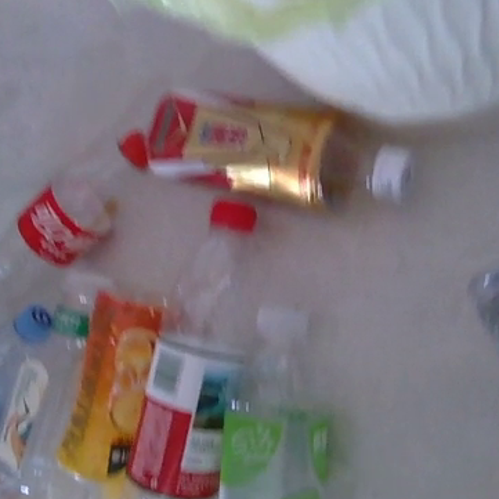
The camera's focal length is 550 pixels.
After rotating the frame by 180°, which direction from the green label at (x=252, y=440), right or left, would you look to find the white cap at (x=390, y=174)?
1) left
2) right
1)
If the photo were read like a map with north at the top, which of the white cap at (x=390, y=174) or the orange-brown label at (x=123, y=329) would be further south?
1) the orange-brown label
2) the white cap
1)
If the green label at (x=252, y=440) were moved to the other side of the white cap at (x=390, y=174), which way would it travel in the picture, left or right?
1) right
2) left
1)
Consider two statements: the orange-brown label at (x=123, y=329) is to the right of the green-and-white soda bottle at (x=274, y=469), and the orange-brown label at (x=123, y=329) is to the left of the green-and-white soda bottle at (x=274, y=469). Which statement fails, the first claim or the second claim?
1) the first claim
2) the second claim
1)
